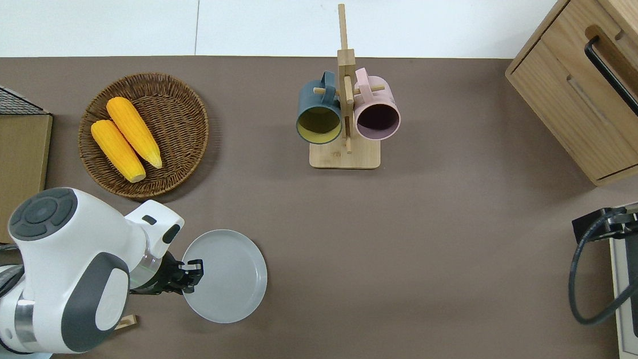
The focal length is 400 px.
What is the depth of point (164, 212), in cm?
58.3
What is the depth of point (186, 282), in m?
0.696
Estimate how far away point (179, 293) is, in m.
0.729
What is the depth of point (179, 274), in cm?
64.8
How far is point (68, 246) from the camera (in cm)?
41.7
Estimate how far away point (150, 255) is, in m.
0.546
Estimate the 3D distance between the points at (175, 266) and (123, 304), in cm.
16.1
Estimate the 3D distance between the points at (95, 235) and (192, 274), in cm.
23.7
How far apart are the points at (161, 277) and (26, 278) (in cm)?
19.5
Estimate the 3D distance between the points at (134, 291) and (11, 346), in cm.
24.1
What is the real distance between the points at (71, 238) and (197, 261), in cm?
25.8
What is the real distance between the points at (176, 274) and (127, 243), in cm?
15.9
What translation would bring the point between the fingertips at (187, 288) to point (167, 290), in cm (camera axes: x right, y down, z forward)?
-1.2, -0.8, -5.3
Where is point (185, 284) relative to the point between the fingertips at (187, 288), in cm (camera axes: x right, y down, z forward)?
2.1, -1.8, -5.5
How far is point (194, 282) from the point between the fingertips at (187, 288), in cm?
6.5
